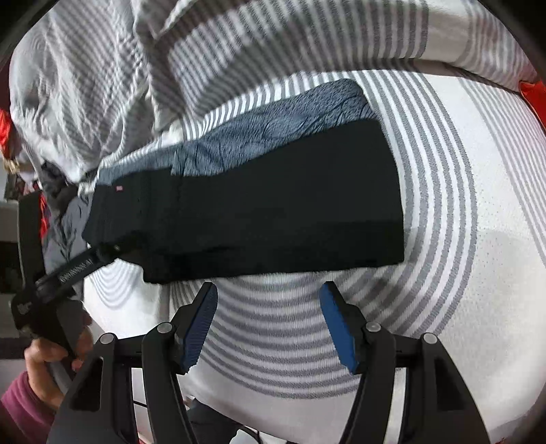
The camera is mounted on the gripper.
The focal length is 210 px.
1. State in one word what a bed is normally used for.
Sleeping
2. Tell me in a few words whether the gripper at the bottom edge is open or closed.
It is open.
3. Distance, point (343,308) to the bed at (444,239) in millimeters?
~110 millimeters.
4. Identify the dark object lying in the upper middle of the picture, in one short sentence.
It is a folded black and grey piece of clothing or cloth.
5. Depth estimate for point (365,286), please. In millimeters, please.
~144 millimeters.
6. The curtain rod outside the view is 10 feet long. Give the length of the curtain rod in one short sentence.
The curtain rod is 10 feet long.
